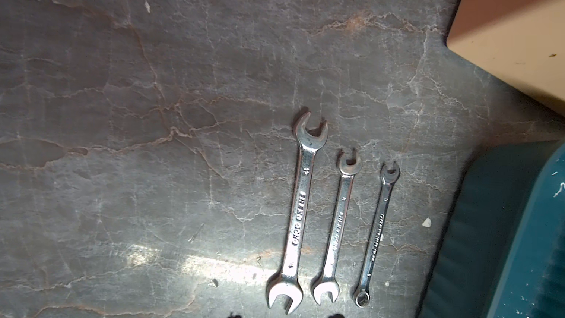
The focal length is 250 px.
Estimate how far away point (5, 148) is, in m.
0.15
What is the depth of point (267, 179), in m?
0.19
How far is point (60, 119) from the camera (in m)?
0.16
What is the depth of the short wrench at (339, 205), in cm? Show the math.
Physical span ≈ 10.6 cm
Opposite edges: (325, 292), (347, 159)
Span in pixels = √((347 − 325)² + (292 − 159)²) = 135 px
Distance from the camera = focal length × physical span ÷ span in pixels = 250 × 10.6 ÷ 135 = 19.6 cm
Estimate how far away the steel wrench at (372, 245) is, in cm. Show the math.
Physical span ≈ 11.8 cm
Opposite edges: (358, 306), (391, 167)
Span in pixels = √((391 − 358)² + (306 − 167)²) = 143 px
Distance from the camera = focal length × physical span ÷ span in pixels = 250 × 11.8 ÷ 143 = 20.6 cm
